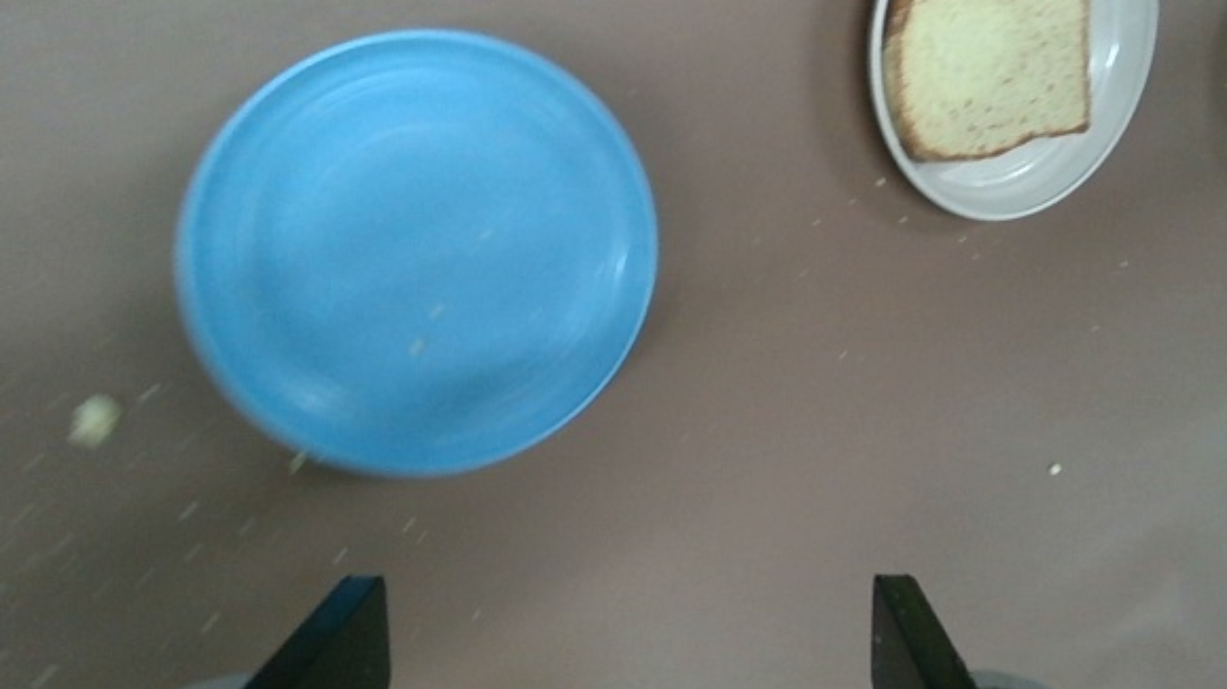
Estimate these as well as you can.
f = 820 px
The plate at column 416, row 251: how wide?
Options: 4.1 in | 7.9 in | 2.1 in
7.9 in
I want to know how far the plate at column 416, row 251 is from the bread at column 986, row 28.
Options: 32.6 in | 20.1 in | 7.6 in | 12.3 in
12.3 in
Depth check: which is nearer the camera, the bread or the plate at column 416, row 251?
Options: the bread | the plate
the plate
